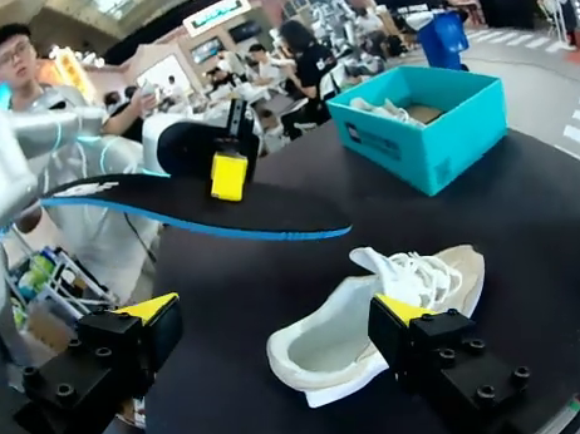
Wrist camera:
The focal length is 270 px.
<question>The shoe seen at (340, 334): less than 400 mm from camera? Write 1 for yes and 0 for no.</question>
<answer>1</answer>
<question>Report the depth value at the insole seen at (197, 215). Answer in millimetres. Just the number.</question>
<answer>149</answer>
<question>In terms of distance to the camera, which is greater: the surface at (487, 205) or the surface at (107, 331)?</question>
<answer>surface at (487, 205)</answer>
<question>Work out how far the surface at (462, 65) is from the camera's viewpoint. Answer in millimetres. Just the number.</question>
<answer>2349</answer>
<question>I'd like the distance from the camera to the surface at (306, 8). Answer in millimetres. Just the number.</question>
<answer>4258</answer>
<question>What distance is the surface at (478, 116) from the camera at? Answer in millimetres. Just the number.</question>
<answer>392</answer>
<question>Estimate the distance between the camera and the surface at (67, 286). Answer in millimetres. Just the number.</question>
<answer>1410</answer>
